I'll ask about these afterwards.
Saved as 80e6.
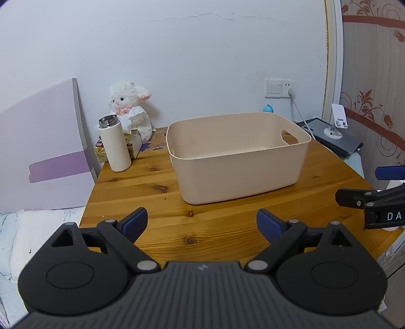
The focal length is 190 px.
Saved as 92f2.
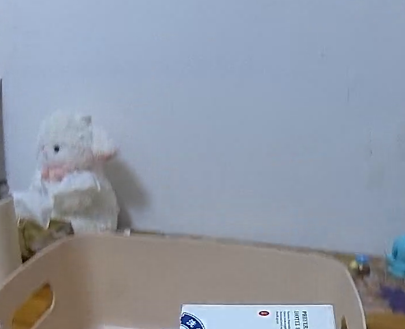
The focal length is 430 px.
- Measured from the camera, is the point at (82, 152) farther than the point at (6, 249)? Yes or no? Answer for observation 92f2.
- Yes
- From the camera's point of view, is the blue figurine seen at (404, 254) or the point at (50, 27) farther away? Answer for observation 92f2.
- The point at (50, 27)
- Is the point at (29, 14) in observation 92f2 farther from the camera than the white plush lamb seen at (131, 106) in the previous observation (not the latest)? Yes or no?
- Yes
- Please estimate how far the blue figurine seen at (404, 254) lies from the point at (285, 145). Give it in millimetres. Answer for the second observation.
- 259 mm
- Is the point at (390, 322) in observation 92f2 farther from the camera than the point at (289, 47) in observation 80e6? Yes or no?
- No
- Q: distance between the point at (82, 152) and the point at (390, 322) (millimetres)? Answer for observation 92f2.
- 520 mm
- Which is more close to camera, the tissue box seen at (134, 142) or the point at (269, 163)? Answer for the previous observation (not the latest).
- The point at (269, 163)
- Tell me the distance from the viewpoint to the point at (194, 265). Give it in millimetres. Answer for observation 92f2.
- 437 mm
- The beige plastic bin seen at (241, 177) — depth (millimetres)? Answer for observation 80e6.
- 333 mm
